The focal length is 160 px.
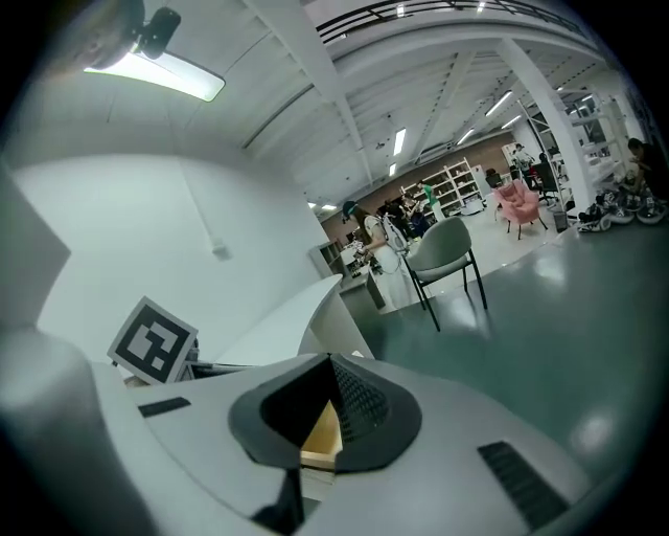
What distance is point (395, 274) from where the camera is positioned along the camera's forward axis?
68.41 inches

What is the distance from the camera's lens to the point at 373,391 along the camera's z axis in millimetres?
63

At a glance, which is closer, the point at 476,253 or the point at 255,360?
the point at 255,360

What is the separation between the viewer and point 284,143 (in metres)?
1.866

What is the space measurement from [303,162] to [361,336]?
2990 millimetres

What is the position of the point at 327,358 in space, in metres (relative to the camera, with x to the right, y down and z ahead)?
(-0.002, 0.056, 0.101)

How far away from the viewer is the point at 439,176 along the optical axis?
3.660m

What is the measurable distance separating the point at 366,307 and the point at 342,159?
3.128 metres

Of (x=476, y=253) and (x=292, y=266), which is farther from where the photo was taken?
(x=476, y=253)

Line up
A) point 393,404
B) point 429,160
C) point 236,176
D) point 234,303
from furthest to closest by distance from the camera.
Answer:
point 429,160
point 236,176
point 234,303
point 393,404

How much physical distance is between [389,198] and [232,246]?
4.775 meters

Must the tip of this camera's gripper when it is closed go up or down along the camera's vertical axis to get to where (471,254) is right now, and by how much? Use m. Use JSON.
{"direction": "up", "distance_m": 0.202}

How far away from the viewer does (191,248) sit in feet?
2.449

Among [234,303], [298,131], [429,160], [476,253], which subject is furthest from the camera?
[429,160]

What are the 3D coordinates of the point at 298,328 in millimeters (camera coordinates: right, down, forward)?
(-118, 189, 547)

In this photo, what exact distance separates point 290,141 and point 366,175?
306.2 centimetres

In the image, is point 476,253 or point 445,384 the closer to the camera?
point 445,384

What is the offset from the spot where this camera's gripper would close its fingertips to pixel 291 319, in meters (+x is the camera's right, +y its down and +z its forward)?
(-0.170, 0.142, 0.568)

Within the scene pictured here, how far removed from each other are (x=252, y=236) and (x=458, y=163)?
5.522 metres

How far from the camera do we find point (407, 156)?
3.858 m

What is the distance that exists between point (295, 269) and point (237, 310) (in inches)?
29.47

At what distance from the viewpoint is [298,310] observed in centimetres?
76.6

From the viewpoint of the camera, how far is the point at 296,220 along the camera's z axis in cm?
195.6

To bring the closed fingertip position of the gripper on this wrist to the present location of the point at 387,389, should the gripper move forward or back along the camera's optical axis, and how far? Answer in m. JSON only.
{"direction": "back", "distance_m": 0.047}

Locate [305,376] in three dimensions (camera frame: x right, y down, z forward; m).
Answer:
(-0.015, 0.058, 0.082)

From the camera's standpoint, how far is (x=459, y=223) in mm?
760

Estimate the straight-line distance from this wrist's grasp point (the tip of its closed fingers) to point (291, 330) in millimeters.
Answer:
505
